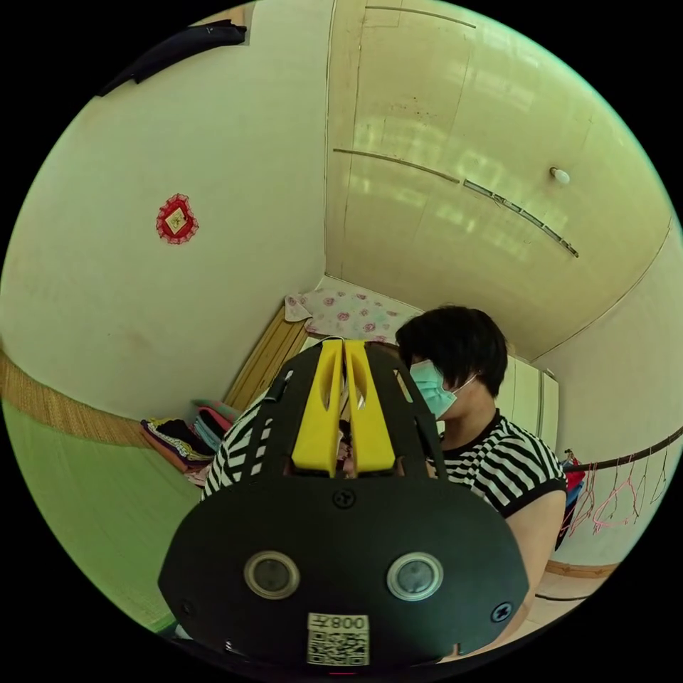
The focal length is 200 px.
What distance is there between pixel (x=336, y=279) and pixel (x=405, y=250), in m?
I get 1.310 meters.

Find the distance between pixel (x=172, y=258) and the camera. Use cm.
89.6 centimeters or so.

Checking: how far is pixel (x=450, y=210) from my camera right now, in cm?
Maybe 165.6 centimeters.

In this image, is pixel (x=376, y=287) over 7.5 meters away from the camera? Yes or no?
no

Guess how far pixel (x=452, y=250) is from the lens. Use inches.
The camera is 79.7 inches from pixel (x=452, y=250).

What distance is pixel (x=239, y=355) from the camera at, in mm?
Pixel (x=239, y=355) sits about 2097 millimeters away.

